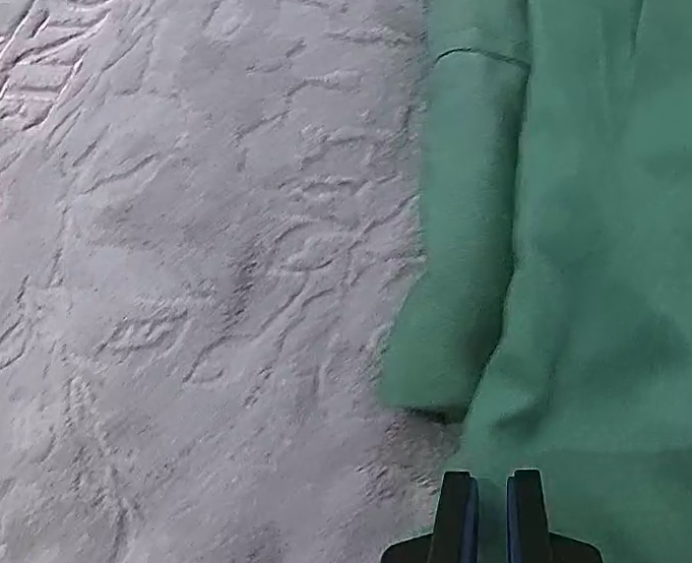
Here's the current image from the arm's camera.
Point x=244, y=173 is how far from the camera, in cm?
About 19.1 cm.
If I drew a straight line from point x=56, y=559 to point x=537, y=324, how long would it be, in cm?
About 14.8 cm.
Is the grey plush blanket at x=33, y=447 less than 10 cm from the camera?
No.
